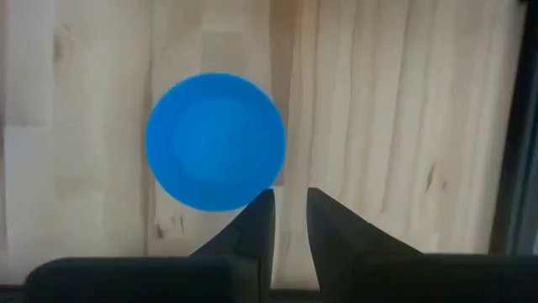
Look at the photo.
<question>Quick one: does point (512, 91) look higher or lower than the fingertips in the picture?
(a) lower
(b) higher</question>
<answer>b</answer>
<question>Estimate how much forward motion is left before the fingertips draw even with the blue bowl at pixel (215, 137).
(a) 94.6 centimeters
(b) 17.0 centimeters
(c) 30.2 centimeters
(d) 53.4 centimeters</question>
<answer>b</answer>
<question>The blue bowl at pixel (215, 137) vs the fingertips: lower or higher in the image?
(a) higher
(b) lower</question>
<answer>a</answer>
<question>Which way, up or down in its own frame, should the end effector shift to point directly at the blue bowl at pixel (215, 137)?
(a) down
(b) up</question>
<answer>a</answer>
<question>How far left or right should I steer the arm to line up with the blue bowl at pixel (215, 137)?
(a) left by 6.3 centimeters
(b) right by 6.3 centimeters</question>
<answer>a</answer>
